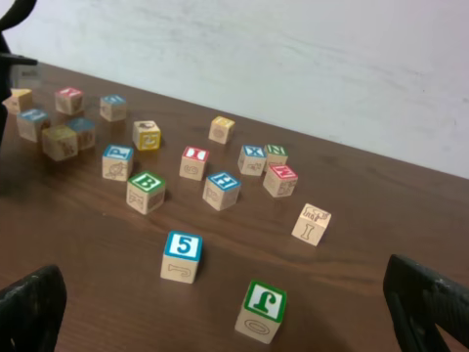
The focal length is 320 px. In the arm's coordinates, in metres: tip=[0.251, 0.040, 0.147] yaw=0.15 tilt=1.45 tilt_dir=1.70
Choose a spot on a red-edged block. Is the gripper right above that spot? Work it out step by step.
Red-edged block: at (281, 179)
Where the gripper would land: below the picture
Gap right in the picture: about 0.102 m
Gap up in the picture: about 0.273 m
Picture right, in the arm's axes = (cos(yaw), sin(yaw)) = (cos(0.15), sin(0.15)) = (0.989, 0.149)
Picture up, in the arm's axes = (-sin(yaw), cos(yaw)) = (-0.149, 0.989)
Move = gap right * picture right + gap up * picture up = 0.102 * (0.989, 0.149) + 0.273 * (-0.149, 0.989) = (0.060, 0.285) m
Target = tip + move = (0.251, 0.040) + (0.060, 0.285) = (0.311, 0.325) m
Length of the move = sqrt(0.060^2 + 0.285^2) = 0.291 m
Lined up (within 0.02 m)? 0.291 >= 0.02, so no
